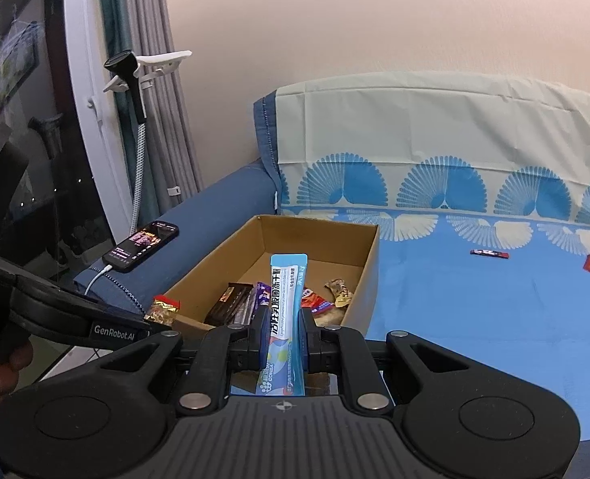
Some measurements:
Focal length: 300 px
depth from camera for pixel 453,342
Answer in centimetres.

44.0 centimetres.

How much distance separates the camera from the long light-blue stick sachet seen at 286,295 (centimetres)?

14.1 centimetres.

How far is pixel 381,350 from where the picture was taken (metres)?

0.089 metres.

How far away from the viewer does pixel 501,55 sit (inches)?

25.3 inches.

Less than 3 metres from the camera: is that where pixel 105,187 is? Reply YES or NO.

YES.

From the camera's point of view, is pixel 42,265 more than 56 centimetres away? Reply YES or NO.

YES.

